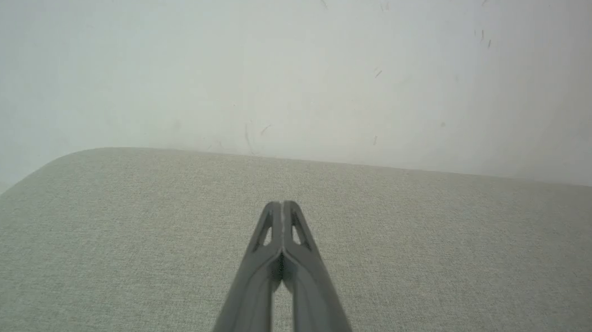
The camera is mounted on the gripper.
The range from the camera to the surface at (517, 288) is 239mm.
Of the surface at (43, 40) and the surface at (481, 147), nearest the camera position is the surface at (43, 40).
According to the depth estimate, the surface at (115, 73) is 509mm from the camera.
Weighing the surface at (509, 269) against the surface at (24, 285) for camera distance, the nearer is the surface at (24, 285).
